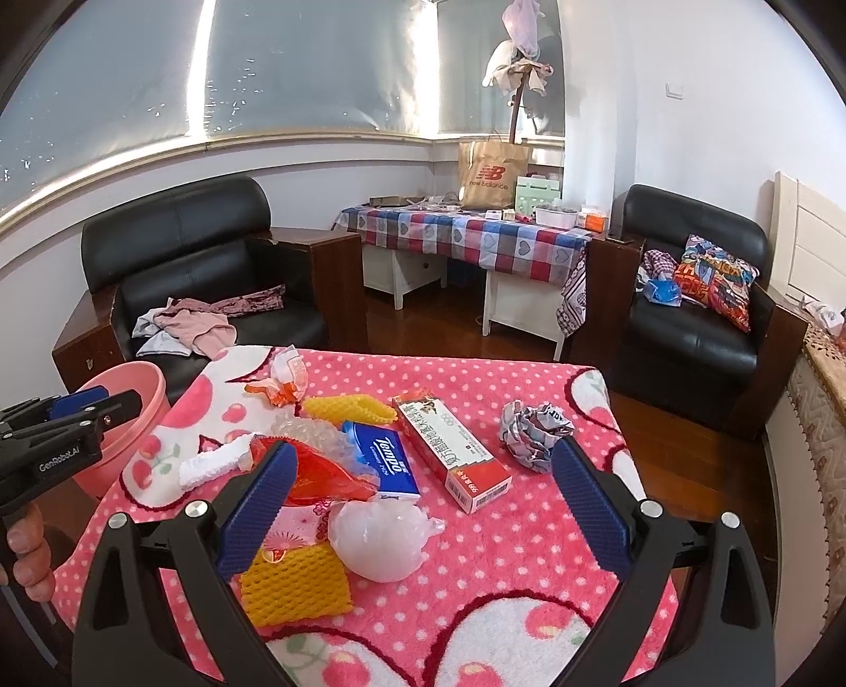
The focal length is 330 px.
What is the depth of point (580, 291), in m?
1.042
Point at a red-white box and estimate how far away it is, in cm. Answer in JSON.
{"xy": [453, 454], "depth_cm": 26.4}
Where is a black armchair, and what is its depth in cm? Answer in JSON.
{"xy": [682, 361], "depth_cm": 84.5}
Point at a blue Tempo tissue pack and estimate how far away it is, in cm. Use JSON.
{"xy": [380, 447], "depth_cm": 25.9}
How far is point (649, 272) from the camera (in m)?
1.048
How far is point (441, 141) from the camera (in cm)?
192.6
